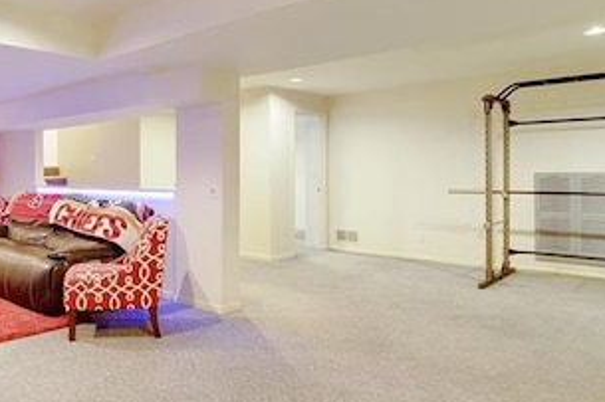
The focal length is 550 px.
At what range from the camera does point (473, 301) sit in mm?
5524

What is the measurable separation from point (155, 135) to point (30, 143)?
67.7 inches

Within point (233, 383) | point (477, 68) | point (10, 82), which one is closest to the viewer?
point (233, 383)

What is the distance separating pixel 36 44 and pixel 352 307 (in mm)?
3389

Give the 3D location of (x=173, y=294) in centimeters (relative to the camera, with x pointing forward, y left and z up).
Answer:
(505, 123, -87)

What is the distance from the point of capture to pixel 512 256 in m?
7.25

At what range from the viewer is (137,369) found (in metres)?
3.25

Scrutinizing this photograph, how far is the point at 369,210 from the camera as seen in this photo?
8287mm

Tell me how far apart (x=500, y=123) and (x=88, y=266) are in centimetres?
530

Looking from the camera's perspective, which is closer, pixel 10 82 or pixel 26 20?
pixel 26 20

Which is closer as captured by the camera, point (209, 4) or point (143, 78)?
point (209, 4)

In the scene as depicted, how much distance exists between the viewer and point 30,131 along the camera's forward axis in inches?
267

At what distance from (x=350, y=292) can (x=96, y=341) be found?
2739 millimetres

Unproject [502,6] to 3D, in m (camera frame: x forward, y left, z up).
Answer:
(3.17, -0.99, 1.03)

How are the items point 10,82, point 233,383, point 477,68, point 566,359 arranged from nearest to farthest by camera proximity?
point 233,383 < point 566,359 < point 10,82 < point 477,68

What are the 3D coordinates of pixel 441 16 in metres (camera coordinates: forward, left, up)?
(3.27, -0.72, 1.03)

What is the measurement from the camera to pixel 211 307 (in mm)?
4685

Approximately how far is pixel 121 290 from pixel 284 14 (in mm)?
2216

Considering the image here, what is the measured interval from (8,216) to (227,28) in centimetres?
406

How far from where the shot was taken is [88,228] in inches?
191

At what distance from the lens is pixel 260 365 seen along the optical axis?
3487 mm

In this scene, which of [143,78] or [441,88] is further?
[441,88]

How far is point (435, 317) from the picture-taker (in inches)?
192
